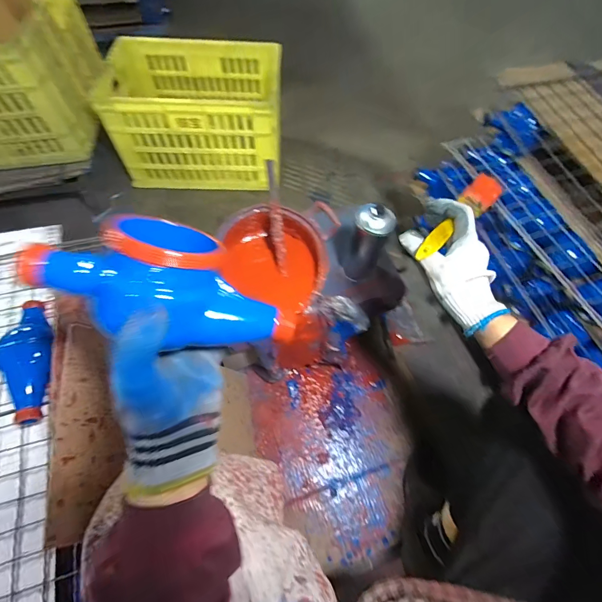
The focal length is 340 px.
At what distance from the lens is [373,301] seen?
27.50 inches

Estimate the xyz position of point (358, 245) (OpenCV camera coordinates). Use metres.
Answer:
(0.107, -0.104, 0.632)

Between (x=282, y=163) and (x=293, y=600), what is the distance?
1253 millimetres

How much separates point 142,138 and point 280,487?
3.423 ft

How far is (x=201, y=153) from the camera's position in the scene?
3.534 ft

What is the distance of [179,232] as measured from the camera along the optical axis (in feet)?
0.846

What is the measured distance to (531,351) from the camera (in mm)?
344

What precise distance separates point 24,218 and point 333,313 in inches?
40.90

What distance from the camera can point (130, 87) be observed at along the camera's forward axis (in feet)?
3.866

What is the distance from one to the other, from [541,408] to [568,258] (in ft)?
1.242

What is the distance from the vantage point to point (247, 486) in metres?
0.425

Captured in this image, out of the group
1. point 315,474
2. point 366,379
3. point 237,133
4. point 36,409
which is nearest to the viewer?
point 36,409

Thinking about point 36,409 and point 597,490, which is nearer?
point 597,490

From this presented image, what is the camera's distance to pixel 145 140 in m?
1.030

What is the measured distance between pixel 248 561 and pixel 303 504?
42.1 centimetres

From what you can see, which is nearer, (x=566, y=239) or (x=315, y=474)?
(x=566, y=239)

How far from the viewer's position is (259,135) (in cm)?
103.5

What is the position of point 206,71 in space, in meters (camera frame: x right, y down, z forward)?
(-0.329, -0.799, 1.169)

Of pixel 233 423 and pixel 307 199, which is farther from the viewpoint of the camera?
pixel 307 199

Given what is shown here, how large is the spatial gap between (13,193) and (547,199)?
139.2cm

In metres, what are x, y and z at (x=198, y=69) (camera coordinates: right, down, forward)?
(-0.352, -0.799, 1.160)

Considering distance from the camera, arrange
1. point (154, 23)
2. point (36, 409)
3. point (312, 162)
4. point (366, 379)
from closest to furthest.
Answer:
point (36, 409) → point (366, 379) → point (312, 162) → point (154, 23)

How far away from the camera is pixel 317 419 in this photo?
79.9 centimetres
